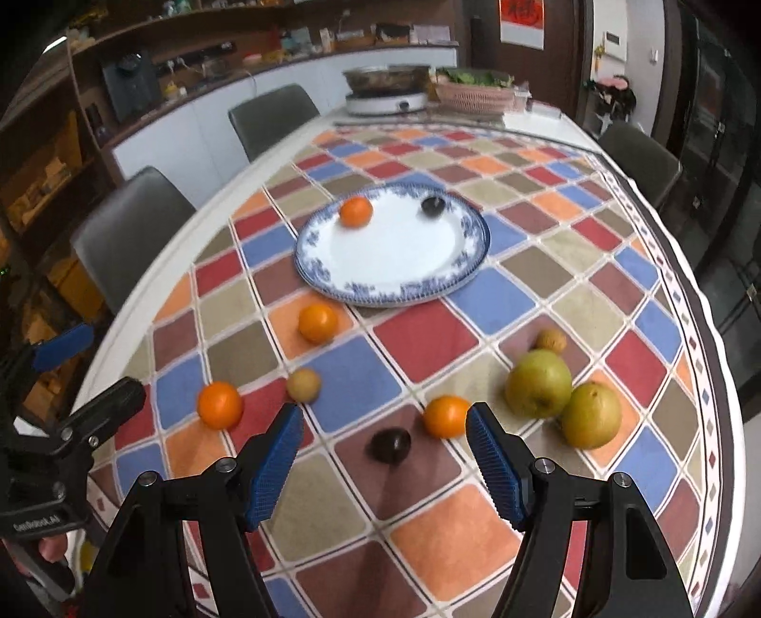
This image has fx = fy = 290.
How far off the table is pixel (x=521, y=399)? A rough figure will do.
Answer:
3 cm.
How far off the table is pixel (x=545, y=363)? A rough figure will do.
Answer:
5 cm.
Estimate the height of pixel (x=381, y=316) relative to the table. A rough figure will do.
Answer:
0 cm.
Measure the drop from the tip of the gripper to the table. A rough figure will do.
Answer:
8 cm.
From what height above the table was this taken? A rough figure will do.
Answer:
21 cm.
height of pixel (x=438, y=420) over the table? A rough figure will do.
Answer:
2 cm.
